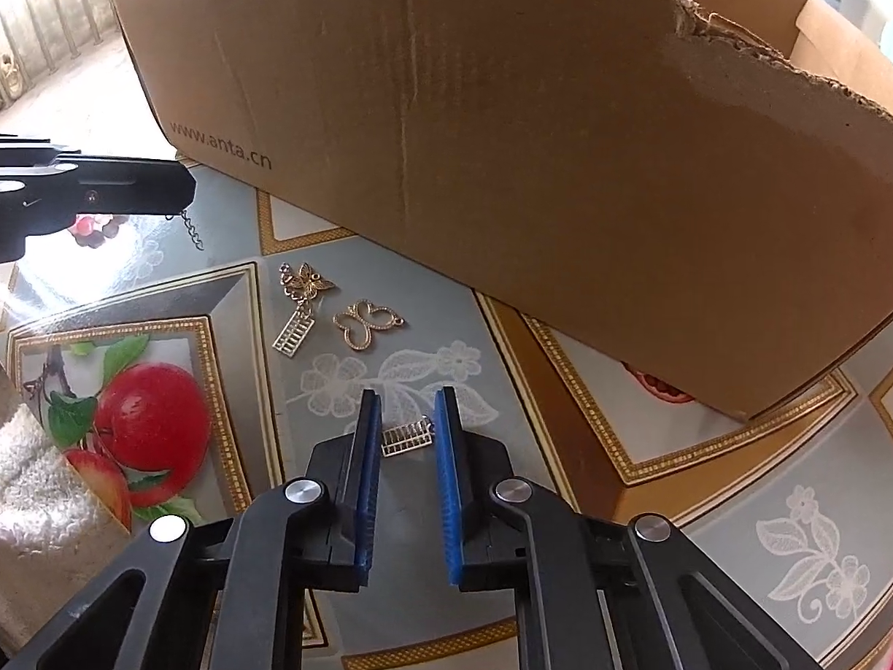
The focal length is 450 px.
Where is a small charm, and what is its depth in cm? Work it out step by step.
Location: (363, 312)
Edges: (343, 337), (387, 307)
Size in the image = √((387 - 343)² + (337 - 307)²) = 53 px
Real size ≈ 1.8 cm
Distance from the camera = focal length × real size / size in the image = 450 × 1.8 / 53 = 15.3 cm
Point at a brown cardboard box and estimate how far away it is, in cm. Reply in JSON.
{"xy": [582, 141], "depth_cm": 8.1}
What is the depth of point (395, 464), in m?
0.12
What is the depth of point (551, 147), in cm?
8.7
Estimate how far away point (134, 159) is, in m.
0.12
